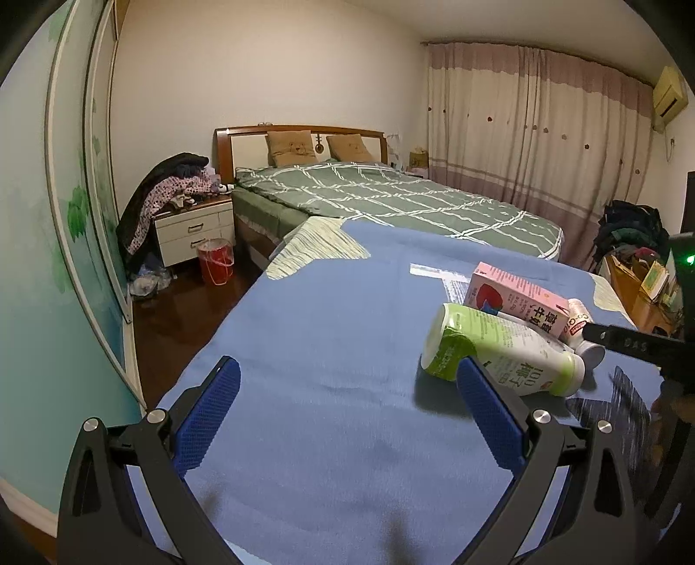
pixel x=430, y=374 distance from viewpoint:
0.21 m
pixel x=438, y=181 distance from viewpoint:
3.13 m
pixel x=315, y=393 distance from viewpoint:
0.19 m
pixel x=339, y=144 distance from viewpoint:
2.39 m
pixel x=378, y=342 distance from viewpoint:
0.24 m
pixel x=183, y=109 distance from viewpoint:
1.47 m
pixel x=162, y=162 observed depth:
1.45 m
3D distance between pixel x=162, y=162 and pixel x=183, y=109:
0.51 m
